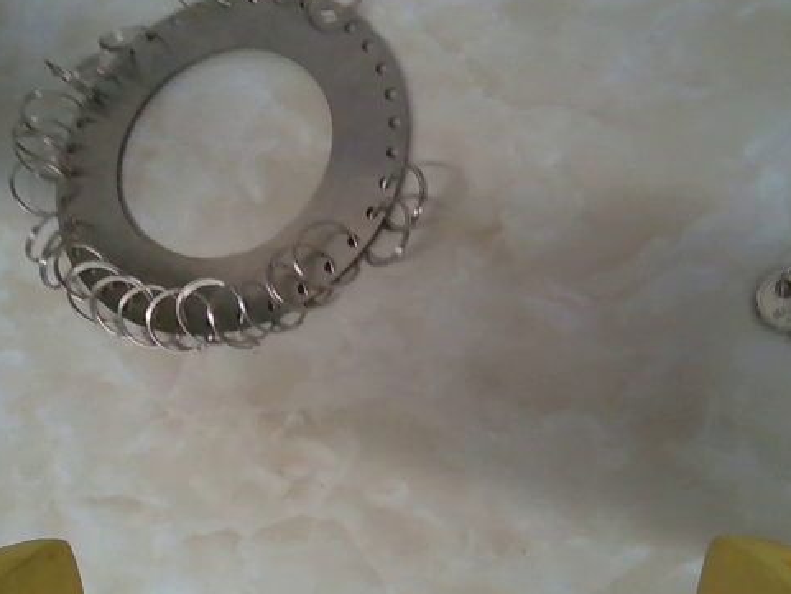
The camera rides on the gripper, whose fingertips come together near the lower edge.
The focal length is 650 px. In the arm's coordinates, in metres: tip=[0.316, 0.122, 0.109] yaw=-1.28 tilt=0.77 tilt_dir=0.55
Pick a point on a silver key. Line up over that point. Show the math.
Silver key: pixel (790, 298)
Where the gripper would land: (471, 544)
Gap right in the picture ≈ 0.094 m
Gap up in the picture ≈ 0.067 m
Picture right, in the arm's axes = (cos(yaw), sin(yaw)) = (cos(-1.28), sin(-1.28)) = (0.287, -0.958)
Picture up, in the arm's axes = (-sin(yaw), cos(yaw)) = (0.958, 0.287)
Move = gap right × picture right + gap up × picture up = 0.094 × (0.287, -0.958) + 0.067 × (0.958, 0.287) = (0.091, -0.071) m
Goal = tip + move = (0.316, 0.122) + (0.091, -0.071) = (0.407, 0.051) m
Distance to move = √(0.091² + (-0.071)²) = 0.115 m
Already lined up (within 0.02 m)? 0.115 ≥ 0.02, so no
